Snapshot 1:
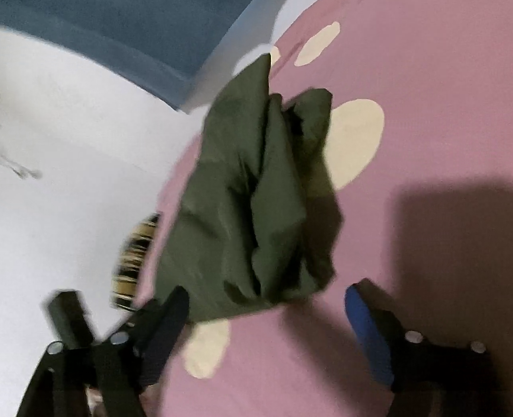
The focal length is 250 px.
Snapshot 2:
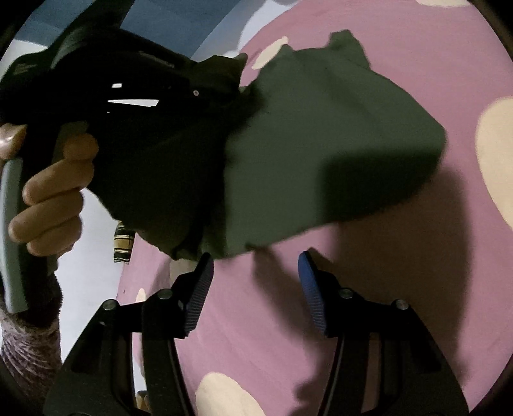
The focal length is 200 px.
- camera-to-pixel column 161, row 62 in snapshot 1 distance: 66.7 cm.
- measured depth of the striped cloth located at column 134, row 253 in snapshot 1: 85.5 cm.
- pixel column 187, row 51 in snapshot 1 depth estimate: 63.6 cm.
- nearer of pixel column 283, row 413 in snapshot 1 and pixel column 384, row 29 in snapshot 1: Pixel column 283, row 413 in snapshot 1.
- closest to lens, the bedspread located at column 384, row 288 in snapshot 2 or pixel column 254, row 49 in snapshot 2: The bedspread located at column 384, row 288 in snapshot 2.
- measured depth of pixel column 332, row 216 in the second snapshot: 11.1 cm.
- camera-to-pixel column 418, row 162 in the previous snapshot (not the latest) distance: 12.7 cm.
